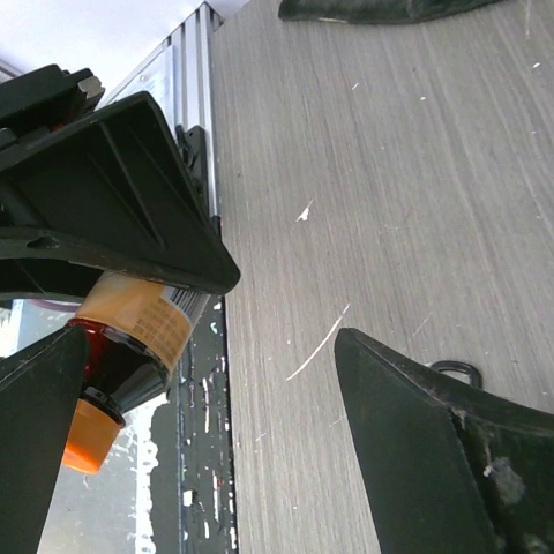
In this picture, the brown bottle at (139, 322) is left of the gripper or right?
left
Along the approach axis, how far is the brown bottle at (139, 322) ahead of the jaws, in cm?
0.8 centimetres
